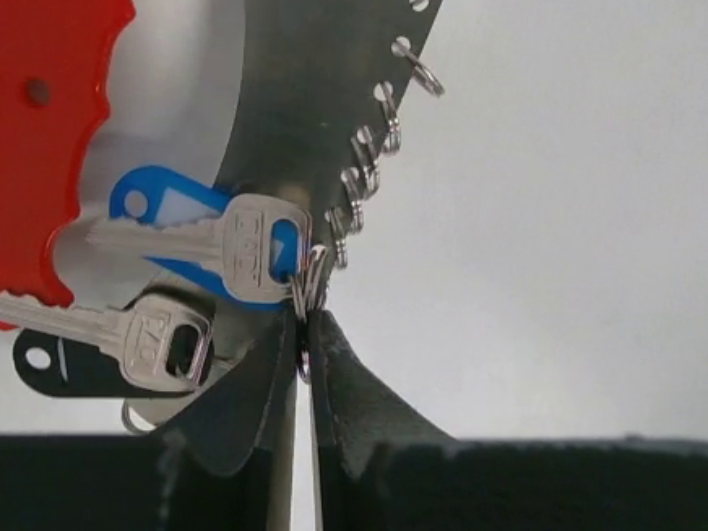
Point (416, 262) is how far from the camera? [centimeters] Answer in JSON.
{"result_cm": 21.2}

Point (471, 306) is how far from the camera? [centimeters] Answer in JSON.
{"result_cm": 23.6}

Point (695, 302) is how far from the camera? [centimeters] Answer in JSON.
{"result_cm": 30.0}

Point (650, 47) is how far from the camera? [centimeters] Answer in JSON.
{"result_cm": 20.5}

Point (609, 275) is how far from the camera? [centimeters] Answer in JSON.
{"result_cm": 26.0}

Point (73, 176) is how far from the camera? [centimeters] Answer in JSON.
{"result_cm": 13.5}

